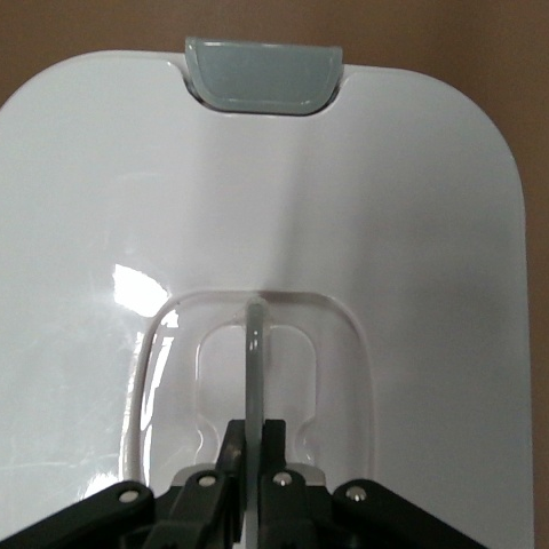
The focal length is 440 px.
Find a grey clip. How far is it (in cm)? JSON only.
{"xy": [239, 77], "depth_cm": 19.6}
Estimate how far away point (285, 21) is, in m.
0.341
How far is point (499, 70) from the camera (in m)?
0.355
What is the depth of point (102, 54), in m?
0.202
